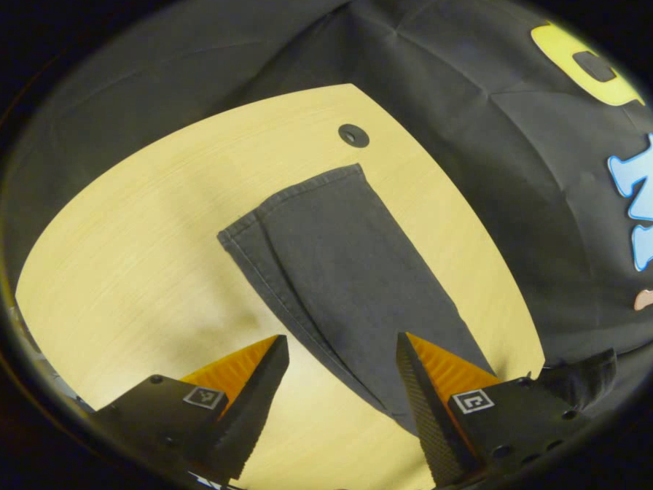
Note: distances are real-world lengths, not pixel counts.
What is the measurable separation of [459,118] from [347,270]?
503 millimetres

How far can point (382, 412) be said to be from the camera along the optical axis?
22.3 cm

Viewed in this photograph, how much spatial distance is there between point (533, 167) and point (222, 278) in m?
0.643

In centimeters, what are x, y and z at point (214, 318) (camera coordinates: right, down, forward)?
(-10.7, 7.8, 19.2)

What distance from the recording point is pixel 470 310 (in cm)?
32.6

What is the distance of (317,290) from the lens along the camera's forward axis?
235 mm

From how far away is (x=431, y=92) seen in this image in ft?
1.358

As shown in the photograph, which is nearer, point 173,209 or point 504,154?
point 173,209

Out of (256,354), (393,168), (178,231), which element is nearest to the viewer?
(256,354)

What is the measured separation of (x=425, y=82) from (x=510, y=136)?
257 mm

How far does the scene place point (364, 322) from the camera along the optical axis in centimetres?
24.6

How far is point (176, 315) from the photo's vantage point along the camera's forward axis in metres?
0.178

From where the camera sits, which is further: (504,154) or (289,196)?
(504,154)

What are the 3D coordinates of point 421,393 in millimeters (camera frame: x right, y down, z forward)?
(38, 72, 73)

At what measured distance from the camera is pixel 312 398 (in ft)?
0.663

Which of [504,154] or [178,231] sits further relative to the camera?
[504,154]

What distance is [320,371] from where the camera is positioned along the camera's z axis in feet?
0.710

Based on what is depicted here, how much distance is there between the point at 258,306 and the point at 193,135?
0.255 metres

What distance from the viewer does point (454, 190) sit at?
1.338 ft

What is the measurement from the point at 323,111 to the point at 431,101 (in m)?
0.317

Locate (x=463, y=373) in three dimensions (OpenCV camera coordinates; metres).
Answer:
(0.062, 0.069, 0.080)

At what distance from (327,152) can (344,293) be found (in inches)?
8.65

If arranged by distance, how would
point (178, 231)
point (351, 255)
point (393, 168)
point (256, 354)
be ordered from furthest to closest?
point (393, 168) > point (351, 255) > point (178, 231) > point (256, 354)
